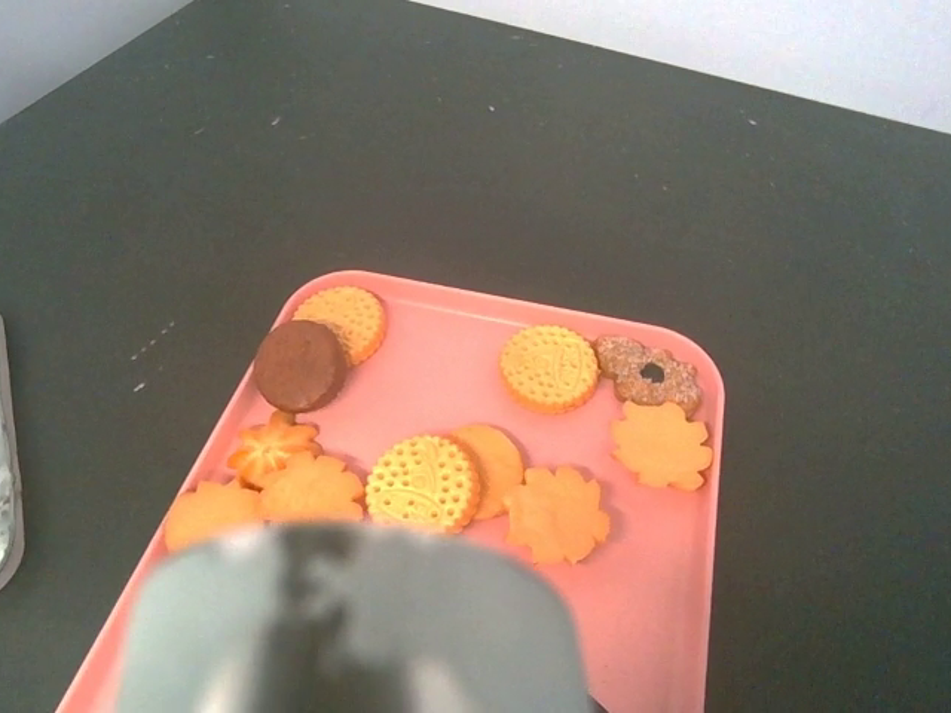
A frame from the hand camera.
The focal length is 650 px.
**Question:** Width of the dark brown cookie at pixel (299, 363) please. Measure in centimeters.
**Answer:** Roughly 4.4 cm.

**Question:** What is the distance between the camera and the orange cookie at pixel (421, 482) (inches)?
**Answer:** Looks like 10.5 in.

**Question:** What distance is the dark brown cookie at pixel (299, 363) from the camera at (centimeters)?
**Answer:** Close to 29.8 cm.

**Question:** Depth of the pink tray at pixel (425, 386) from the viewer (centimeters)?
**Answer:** The pink tray at pixel (425, 386) sits about 31.3 cm away.

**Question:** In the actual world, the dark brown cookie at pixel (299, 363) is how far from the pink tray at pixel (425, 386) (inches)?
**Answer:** About 2.4 in, straight-line.

